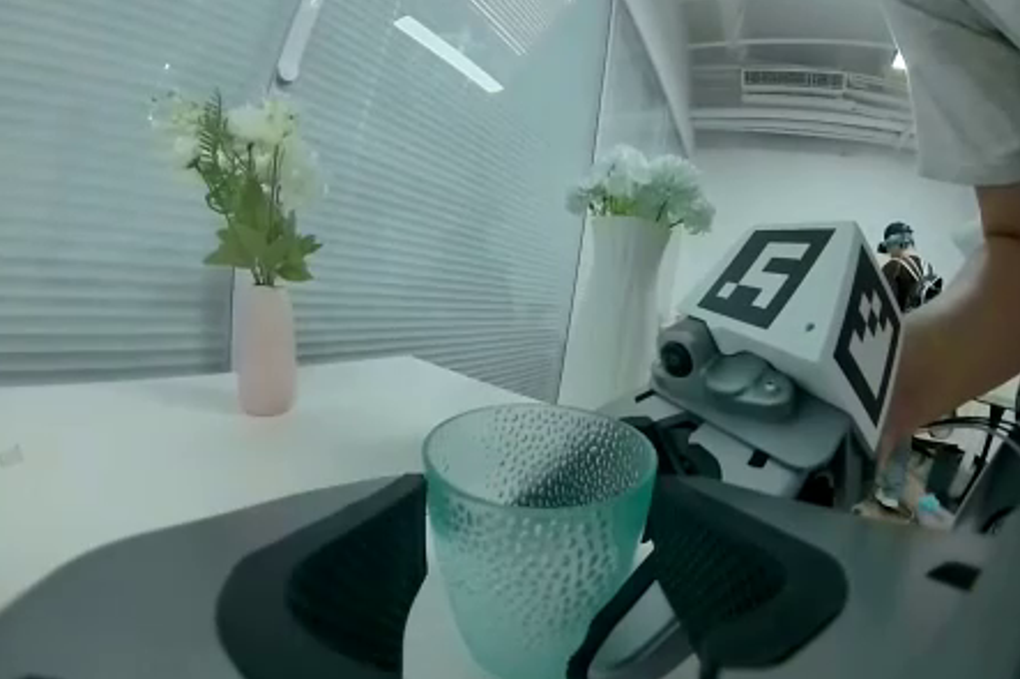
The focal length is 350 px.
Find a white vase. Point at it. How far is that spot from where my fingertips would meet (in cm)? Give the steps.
Where the fingertips would meet: at (563, 483), depth ≈ 11.0 cm
White vase: at (615, 332), depth ≈ 30.0 cm
Ahead = object depth - fingertip depth = 30.0 - 11.0 = 19.0 cm
Right of the fingertips ≈ 5.9 cm
Down from the fingertips ≈ -4.6 cm
Distance = √(ahead² + right² + down²) = √(19.0² + 5.9² + (-4.6)²) = 20.4 cm
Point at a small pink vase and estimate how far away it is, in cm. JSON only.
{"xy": [268, 321], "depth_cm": 27.6}
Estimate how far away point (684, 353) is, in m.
0.147
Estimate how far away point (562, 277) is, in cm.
125.1
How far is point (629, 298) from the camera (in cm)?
30.1
